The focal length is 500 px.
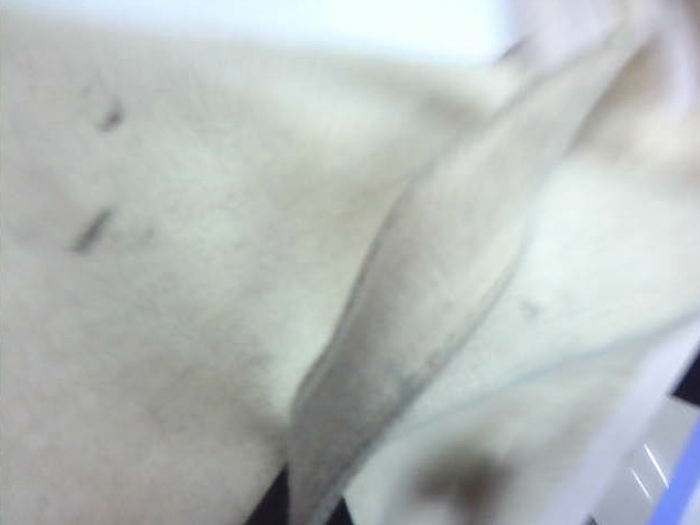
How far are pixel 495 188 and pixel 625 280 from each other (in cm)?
11.6

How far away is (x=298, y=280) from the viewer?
225mm

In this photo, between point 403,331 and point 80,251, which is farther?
point 403,331

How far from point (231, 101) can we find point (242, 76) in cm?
1.2

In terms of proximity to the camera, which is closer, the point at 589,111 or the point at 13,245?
the point at 13,245

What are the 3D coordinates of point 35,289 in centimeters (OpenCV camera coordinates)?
(-10.9, 0.9, 17.8)

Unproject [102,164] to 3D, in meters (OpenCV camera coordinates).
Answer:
(-0.092, -0.036, 0.191)

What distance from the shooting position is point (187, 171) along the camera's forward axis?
0.674ft

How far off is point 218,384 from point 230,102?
11.6cm

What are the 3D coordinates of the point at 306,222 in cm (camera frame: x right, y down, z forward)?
(-2.0, -1.8, 22.9)

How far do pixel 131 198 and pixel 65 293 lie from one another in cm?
4.2

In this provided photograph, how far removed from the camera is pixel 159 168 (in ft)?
0.66

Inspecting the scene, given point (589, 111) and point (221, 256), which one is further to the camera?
point (589, 111)

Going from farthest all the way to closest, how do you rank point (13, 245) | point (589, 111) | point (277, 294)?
point (589, 111) > point (277, 294) > point (13, 245)

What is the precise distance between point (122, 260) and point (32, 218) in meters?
0.03

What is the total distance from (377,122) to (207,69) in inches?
3.19

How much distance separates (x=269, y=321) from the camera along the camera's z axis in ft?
0.71

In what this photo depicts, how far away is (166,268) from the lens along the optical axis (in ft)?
0.66

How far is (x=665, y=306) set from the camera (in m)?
0.34

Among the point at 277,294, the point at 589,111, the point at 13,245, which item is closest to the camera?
the point at 13,245

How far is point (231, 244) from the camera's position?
21.3 cm

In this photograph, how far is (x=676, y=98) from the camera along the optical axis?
37.1 centimetres

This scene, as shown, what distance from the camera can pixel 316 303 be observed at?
8.97 inches
